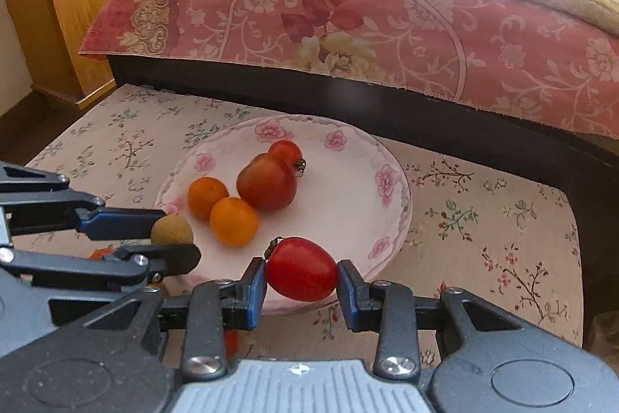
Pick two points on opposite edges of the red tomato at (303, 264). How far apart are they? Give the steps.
Actual span: about 2.6 cm
Edges: (294, 299), (310, 241)
Span in pixels = sqrt((310 - 294)^2 + (299 - 241)^2) = 60 px
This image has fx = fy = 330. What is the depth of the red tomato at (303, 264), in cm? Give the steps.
Depth = focal length * actual span / span in pixels = 330 * 2.6 / 60 = 14.3 cm
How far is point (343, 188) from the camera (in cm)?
25.9
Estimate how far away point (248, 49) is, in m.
0.32
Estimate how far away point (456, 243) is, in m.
0.22
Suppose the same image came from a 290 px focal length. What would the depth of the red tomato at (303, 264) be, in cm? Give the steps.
Depth = focal length * actual span / span in pixels = 290 * 2.6 / 60 = 12.6 cm
